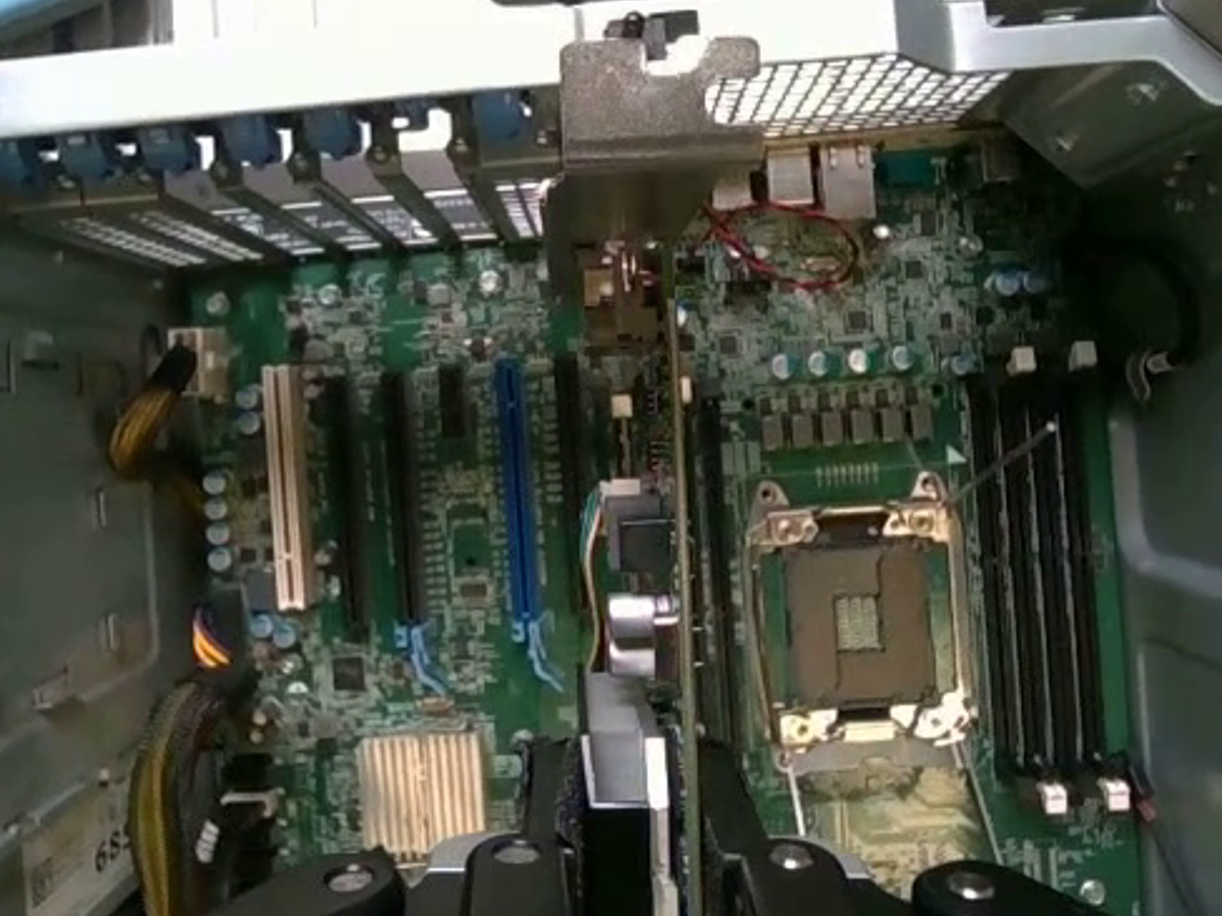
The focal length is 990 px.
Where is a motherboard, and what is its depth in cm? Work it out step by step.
Position in the image: (417, 430)
Endpoints: (209, 585), (1111, 527)
Span in the image = √((1111 - 209)² + (585 - 527)²) = 904 px
Real span ≈ 32.0 cm
Distance from the camera = focal length × real span / span in the image = 990 × 32.0 / 904 = 35.0 cm
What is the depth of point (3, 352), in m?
0.261
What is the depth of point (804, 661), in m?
0.345
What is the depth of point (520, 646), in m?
0.353
